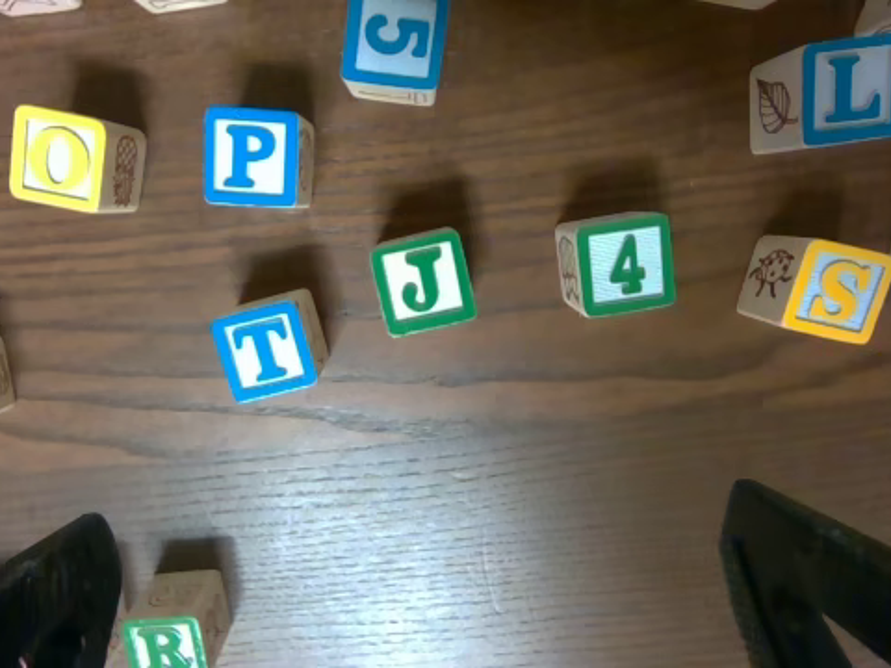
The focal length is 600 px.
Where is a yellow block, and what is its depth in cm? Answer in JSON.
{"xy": [845, 271], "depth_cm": 19.1}
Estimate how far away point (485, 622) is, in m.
0.255
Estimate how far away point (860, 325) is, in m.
0.195
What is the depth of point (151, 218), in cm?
22.5
